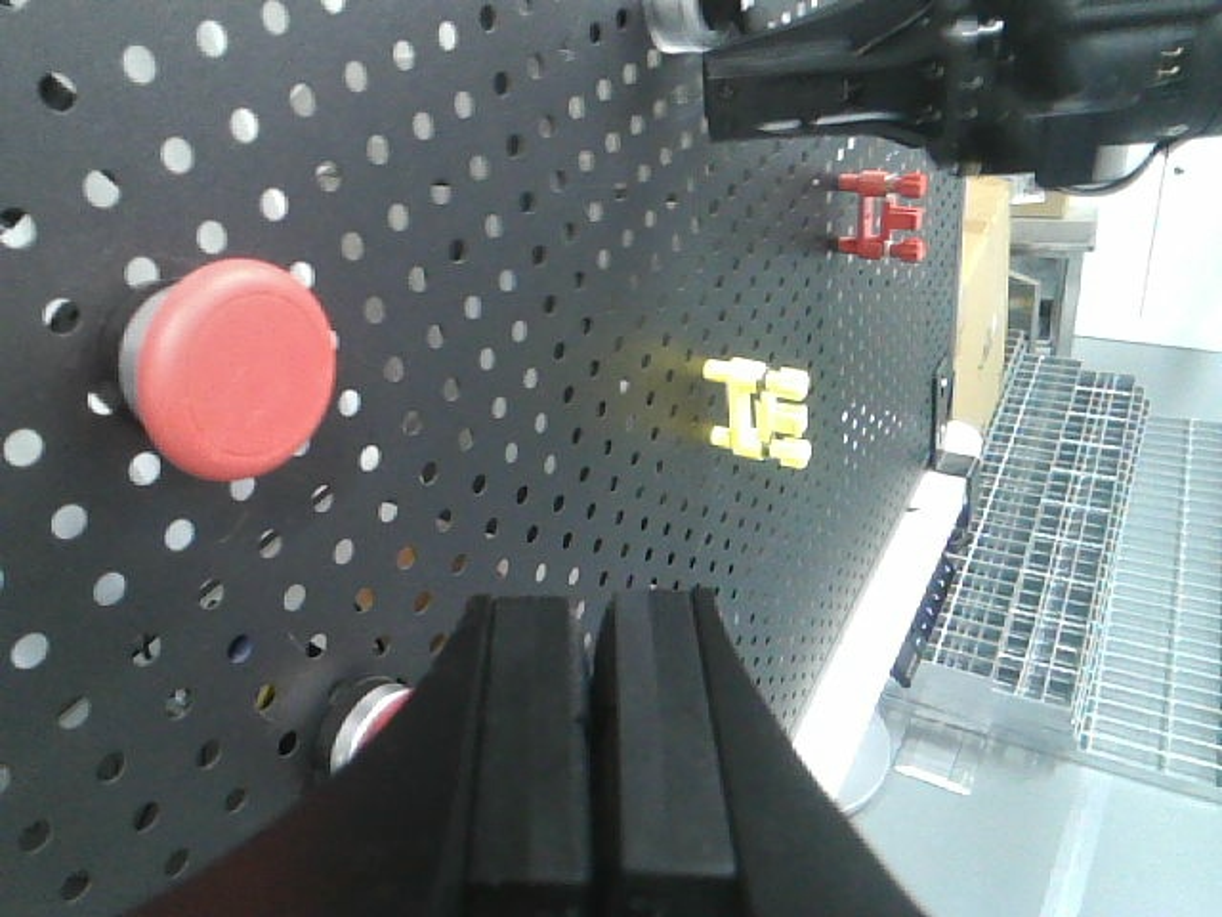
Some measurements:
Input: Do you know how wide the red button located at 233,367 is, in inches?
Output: 1.7 inches or so.
